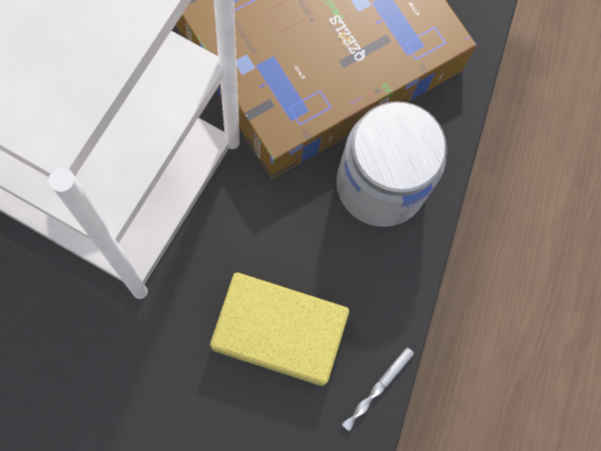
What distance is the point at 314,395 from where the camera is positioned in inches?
29.25

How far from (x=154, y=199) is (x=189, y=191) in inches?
1.16

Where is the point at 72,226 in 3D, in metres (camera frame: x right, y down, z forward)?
(-0.148, 0.001, 0.594)

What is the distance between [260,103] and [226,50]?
5.86 inches

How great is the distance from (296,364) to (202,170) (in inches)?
7.14

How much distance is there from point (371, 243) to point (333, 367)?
0.357 ft

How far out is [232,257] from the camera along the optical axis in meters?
0.767

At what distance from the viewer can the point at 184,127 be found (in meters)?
0.614

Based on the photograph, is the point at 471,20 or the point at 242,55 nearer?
the point at 242,55

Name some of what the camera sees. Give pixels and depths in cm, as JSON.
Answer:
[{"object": "jar", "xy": [391, 164], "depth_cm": 68.4}, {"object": "sponge", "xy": [279, 329], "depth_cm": 72.0}]

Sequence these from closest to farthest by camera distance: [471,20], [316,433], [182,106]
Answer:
1. [182,106]
2. [316,433]
3. [471,20]

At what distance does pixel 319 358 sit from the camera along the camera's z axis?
2.352ft

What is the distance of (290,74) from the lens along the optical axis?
2.459 ft

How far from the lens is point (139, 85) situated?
0.620 meters

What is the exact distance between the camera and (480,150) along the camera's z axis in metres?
1.704

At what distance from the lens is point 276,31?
0.758m

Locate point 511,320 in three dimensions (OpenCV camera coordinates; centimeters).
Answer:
(37.4, 16.9, 163.1)

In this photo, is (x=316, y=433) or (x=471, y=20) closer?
(x=316, y=433)
